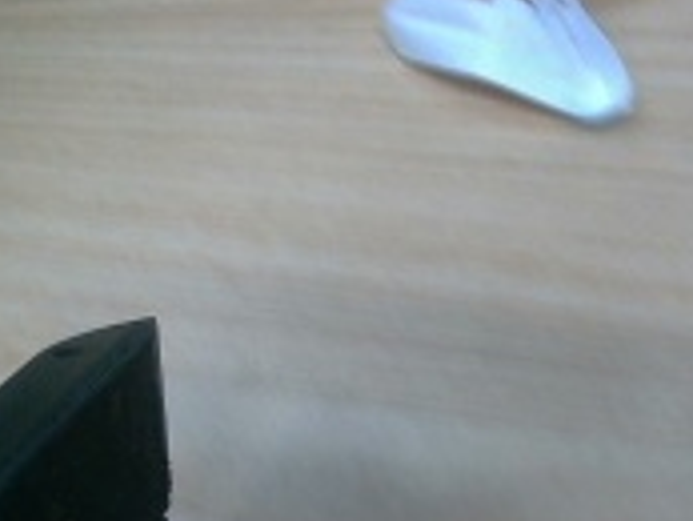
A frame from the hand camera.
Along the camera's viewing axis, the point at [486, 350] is 12.2 cm out.
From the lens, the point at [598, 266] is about 12.8 cm away.
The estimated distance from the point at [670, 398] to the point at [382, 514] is 4.2 cm.
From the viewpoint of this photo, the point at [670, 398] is 11.3 cm away.
